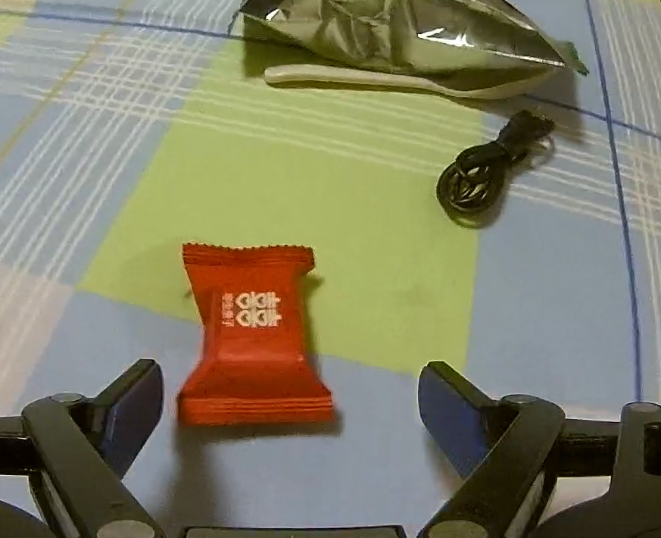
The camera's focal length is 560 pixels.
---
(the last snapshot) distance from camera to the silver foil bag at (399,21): 26.2cm.
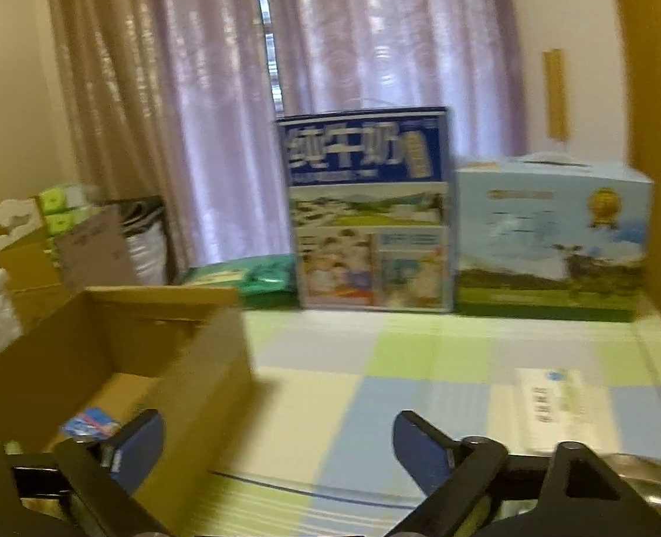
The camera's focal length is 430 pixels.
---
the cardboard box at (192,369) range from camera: 34.4cm.
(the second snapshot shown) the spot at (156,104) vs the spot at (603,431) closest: The spot at (603,431).
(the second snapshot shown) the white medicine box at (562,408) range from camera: 36.9cm.
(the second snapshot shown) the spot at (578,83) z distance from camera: 76.1cm.
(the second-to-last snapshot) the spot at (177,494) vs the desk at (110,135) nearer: The spot at (177,494).
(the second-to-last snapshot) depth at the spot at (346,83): 28.4cm.
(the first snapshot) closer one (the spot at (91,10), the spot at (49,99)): The spot at (49,99).
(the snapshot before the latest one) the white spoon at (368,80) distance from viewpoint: 28.2cm.
